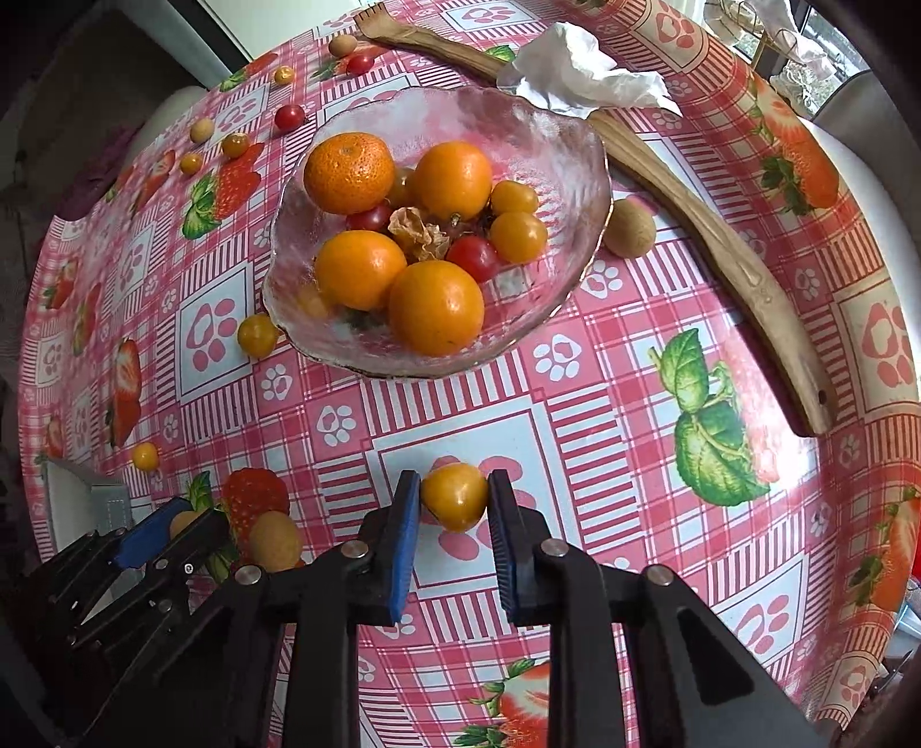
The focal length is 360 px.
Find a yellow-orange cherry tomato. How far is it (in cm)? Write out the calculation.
Location: (455, 496)
Endpoints: (434, 469), (480, 520)
Size in the image = √((480 - 434)² + (520 - 469)²) = 69 px
True size ≈ 2.4 cm
Depth = focal length · true size / size in the image = 360 · 2.4 / 69 = 12.5 cm
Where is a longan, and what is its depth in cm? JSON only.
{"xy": [629, 226], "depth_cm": 11.7}
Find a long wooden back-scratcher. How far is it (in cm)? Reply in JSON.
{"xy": [726, 254], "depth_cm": 11.9}
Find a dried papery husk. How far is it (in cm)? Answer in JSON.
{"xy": [418, 233], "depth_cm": 12.6}
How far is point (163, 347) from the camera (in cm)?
18.6
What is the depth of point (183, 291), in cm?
18.8
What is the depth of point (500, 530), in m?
0.09
